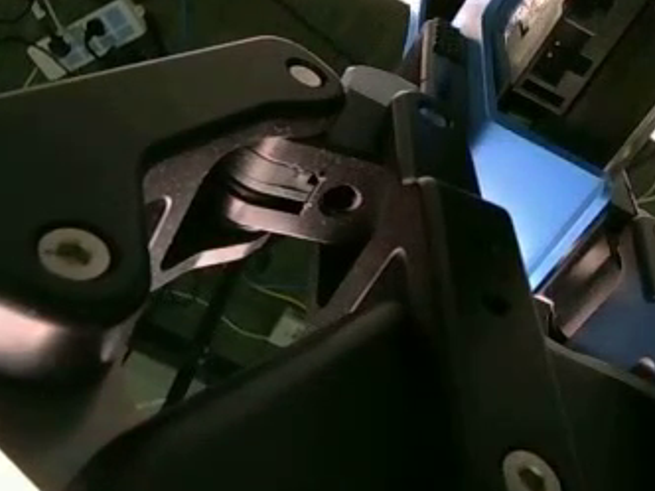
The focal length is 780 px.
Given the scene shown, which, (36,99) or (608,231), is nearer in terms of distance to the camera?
(36,99)

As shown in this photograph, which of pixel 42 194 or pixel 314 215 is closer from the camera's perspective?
pixel 42 194

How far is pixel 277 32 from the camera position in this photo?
1.384 metres

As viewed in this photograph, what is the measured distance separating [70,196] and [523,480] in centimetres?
4.9

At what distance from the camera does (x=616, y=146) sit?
5.12 inches

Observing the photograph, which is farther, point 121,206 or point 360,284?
point 360,284

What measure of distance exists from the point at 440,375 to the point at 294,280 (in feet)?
5.180

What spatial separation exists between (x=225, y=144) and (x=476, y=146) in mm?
51

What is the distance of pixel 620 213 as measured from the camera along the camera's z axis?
127 mm

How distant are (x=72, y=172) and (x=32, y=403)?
0.073ft

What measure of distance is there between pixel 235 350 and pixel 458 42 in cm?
168.9

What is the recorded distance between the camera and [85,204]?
7.8 centimetres

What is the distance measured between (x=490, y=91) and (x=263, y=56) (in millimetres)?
45

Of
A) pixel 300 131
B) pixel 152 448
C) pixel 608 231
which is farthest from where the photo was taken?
pixel 608 231

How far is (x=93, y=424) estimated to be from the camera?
0.072m

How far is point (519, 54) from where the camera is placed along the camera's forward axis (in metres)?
0.132

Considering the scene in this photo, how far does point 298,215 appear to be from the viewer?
0.112 metres

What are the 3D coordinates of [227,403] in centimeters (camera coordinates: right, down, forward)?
(-0.8, 1.3, 7.1)

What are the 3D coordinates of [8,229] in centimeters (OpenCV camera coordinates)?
(-2.8, -0.2, 7.2)

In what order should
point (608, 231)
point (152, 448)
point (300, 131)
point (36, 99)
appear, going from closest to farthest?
point (152, 448), point (36, 99), point (300, 131), point (608, 231)

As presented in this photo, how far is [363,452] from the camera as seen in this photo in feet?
0.237

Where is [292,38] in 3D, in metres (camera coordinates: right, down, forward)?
(-0.061, -0.370, 1.382)

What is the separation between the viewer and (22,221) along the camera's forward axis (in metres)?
0.074
